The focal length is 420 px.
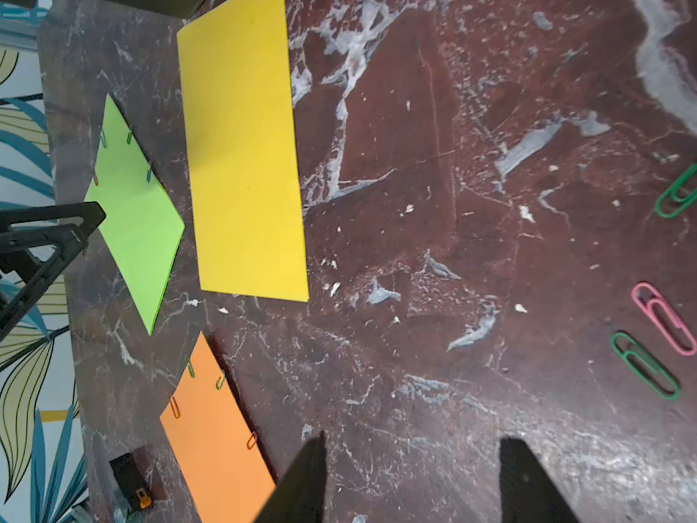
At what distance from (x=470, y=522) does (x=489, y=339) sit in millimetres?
93

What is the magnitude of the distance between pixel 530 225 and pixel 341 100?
0.135 m

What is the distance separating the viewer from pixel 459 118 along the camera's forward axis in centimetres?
19.5

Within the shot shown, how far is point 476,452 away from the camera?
21.5cm

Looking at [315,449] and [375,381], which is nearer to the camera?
[315,449]

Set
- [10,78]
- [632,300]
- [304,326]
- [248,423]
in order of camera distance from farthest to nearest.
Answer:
1. [10,78]
2. [248,423]
3. [304,326]
4. [632,300]

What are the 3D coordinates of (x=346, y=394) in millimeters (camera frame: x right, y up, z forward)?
(1, -78, 282)

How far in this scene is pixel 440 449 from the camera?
23.1 cm

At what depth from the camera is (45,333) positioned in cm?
78.7

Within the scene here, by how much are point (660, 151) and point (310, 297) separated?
0.217m

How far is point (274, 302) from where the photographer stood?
0.327m

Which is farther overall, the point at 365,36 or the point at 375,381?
the point at 375,381

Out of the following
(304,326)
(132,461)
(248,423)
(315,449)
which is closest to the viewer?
(315,449)

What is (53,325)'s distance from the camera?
2.606 ft

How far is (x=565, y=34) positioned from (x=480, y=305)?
0.118 metres

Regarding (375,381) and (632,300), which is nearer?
(632,300)

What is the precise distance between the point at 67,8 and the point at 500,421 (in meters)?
0.701

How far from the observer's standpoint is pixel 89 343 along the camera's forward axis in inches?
25.90

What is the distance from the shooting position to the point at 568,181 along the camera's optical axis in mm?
163

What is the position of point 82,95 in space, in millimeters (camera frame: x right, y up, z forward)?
(-332, 200, 579)

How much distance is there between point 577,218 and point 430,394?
0.118m

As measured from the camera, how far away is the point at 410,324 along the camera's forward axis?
235mm

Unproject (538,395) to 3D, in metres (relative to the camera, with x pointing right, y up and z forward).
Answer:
(0.087, -0.056, 0.186)
